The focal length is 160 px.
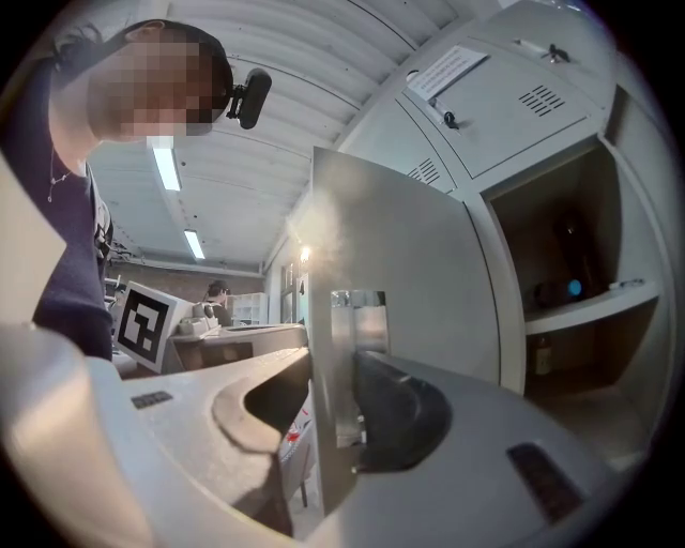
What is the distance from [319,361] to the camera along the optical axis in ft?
0.316

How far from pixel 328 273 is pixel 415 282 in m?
0.072

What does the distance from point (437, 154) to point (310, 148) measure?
65.59 inches

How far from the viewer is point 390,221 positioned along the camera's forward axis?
5.04 inches

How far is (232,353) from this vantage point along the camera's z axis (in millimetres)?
113

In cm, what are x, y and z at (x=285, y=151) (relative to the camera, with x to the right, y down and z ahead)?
(-52.7, -129.3, 143.5)

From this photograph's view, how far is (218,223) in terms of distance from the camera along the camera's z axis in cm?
242.5

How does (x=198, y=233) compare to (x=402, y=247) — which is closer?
(x=402, y=247)

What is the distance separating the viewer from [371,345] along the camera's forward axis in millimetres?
104

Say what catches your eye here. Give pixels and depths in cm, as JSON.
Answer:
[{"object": "door", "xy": [428, 278], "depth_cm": 12.9}]

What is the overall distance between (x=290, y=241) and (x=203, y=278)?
298.2 centimetres

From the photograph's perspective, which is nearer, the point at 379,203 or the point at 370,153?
the point at 379,203

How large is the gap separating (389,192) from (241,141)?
1.939m

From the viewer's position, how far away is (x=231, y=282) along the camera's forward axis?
4.092 metres

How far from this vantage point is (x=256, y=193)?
76.80 inches

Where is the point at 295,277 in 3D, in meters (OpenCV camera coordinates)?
(-0.765, 0.087, 3.100)

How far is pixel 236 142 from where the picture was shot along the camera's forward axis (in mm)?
1220

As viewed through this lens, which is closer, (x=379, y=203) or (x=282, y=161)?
(x=379, y=203)
